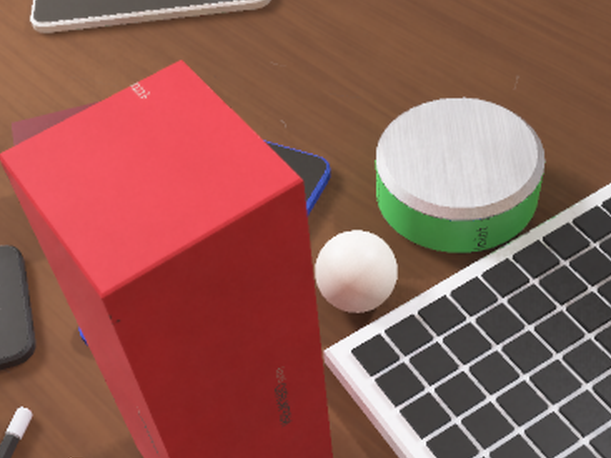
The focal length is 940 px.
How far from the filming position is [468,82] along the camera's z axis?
22.22 inches

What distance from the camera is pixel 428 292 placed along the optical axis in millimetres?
453

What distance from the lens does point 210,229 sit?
251mm

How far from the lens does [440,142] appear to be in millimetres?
487

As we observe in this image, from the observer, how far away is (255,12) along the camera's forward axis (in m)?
0.621

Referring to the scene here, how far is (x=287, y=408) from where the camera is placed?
1.118ft

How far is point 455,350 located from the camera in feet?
1.403

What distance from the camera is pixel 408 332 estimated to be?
0.436 m

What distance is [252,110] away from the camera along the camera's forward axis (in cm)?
56.3
